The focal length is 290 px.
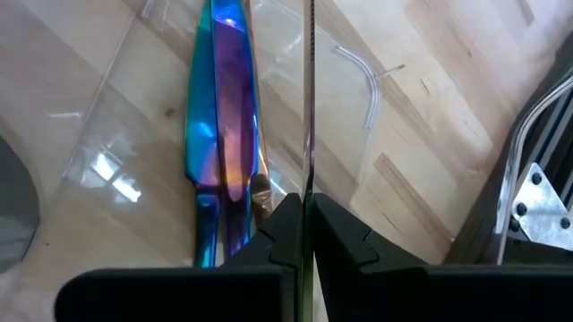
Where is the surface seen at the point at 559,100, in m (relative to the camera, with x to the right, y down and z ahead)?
(0.250, -0.056, 0.264)

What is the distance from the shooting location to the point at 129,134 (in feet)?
0.445

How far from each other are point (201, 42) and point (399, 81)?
136mm

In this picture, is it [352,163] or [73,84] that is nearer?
[73,84]

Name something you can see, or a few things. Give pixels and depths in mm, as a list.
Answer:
- thin shiny strip (311, 98): 175 mm

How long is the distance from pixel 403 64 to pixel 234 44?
12.6 cm

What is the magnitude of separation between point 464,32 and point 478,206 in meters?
0.140

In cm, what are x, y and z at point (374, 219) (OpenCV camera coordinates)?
(6.0, 3.8, 19.4)

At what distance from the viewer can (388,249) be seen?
0.211 ft

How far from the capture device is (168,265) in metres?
0.142

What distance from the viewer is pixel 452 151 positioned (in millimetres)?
226

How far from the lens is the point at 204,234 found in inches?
5.60

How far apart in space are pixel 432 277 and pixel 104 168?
0.139 metres

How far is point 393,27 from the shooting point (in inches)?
7.98

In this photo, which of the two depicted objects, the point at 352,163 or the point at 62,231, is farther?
the point at 352,163

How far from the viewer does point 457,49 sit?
22.9 cm

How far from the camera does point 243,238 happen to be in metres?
0.145

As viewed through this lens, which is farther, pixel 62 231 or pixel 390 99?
pixel 390 99
